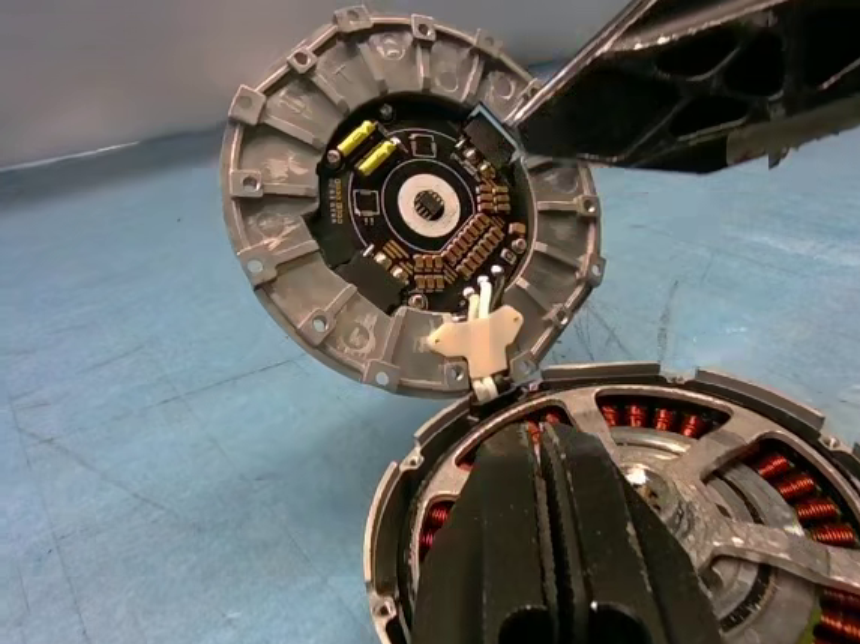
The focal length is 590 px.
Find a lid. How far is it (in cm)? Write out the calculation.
Position in the image: (381, 206)
Opposite edges: (290, 52), (535, 366)
Size in the image = √((535 − 290)² + (366 − 52)²) = 398 px
Physical size ≈ 8.3 cm
Depth = focal length × physical size / size in the image = 590 × 8.3 / 398 = 12.3 cm
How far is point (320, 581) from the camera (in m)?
0.171
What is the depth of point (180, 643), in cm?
16.1
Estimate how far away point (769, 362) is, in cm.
24.5
